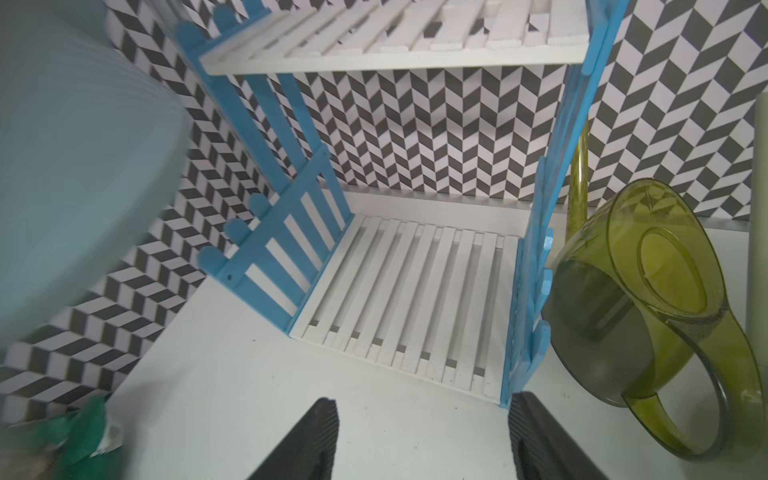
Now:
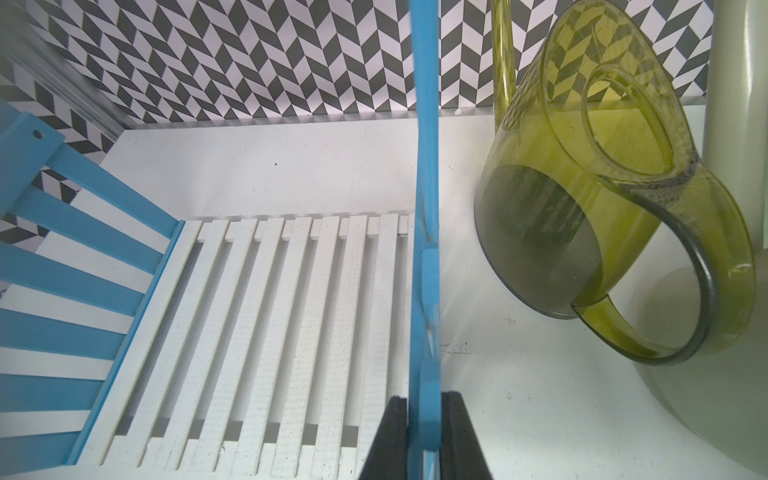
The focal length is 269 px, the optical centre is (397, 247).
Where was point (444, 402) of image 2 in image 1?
on the gripper
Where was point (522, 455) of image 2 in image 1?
out of view
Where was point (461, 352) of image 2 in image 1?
hidden
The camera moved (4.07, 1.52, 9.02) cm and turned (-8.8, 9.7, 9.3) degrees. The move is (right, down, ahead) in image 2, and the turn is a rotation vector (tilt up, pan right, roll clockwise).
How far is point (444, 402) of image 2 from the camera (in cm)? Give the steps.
Match in image 1: it moves with the camera, so can't triangulate
Depth ≈ 8.3 cm
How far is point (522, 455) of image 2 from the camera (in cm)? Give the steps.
Match in image 1: out of view, so can't triangulate
Depth ≈ 19.9 cm
